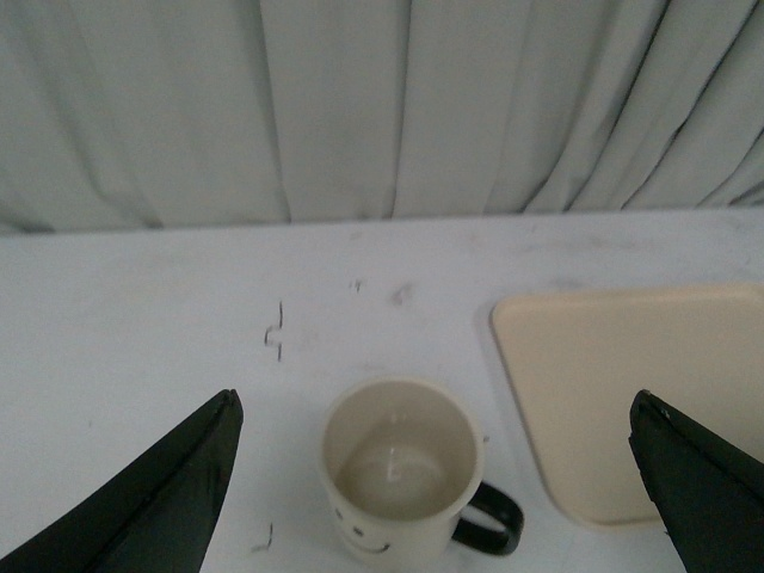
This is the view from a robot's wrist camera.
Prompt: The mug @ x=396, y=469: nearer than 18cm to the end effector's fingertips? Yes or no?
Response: No.

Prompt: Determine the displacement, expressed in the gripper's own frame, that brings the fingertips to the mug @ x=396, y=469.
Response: Right: 0.2cm, then down: 21.4cm, then forward: 15.7cm.

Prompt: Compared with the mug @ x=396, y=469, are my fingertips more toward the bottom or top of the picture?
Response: Top.

